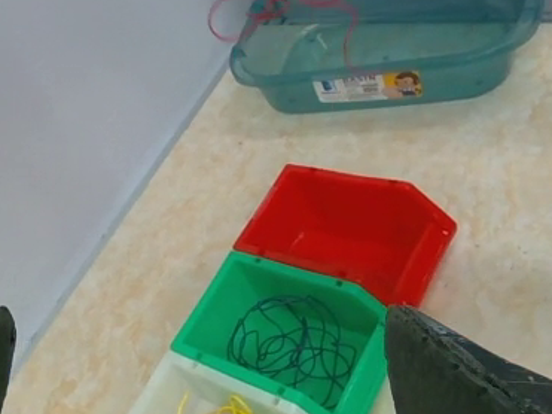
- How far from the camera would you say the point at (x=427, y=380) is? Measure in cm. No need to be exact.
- 12 centimetres
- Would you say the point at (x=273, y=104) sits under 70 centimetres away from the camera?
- nope
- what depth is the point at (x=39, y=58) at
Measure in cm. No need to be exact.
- 75 centimetres
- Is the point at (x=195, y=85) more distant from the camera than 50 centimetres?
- yep
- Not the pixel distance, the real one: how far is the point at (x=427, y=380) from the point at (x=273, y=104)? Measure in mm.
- 769 millimetres
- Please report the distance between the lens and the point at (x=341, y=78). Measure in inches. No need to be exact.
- 31 inches
